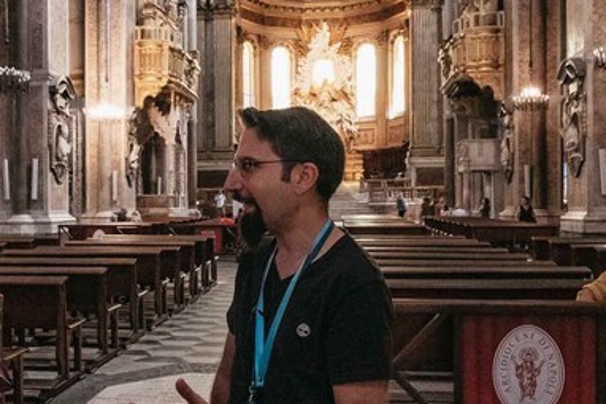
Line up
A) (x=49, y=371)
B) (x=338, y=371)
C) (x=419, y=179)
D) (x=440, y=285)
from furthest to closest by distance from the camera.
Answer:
(x=419, y=179), (x=49, y=371), (x=440, y=285), (x=338, y=371)

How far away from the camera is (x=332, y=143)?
1930 mm

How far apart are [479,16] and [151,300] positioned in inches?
428

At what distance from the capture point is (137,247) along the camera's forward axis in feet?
33.5

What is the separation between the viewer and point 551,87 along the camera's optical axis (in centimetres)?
1704

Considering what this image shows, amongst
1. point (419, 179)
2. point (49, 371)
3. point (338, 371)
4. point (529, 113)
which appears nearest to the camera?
point (338, 371)

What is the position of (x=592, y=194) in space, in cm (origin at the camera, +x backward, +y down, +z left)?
(-1300, -15, -434)

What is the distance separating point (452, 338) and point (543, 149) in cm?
1263

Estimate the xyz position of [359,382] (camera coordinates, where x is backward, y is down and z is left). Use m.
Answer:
(-1.74, 0.36, -0.11)

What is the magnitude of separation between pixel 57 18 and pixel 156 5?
647 cm

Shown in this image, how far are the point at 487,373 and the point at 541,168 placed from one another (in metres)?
12.5

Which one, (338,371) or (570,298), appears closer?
(338,371)

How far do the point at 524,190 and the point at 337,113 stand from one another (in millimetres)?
20027

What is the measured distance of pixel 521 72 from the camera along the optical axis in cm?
1743

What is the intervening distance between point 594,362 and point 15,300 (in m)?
4.17

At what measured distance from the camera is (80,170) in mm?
19455

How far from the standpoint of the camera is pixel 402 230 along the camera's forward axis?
15.9 metres

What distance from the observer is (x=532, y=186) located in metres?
16.8

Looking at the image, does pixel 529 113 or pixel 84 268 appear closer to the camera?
pixel 84 268

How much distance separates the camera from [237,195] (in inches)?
78.5

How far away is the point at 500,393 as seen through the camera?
5044mm

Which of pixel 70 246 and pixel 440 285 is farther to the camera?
pixel 70 246

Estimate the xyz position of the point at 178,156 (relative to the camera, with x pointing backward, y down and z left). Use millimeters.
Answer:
(-23551, -1319, 3571)
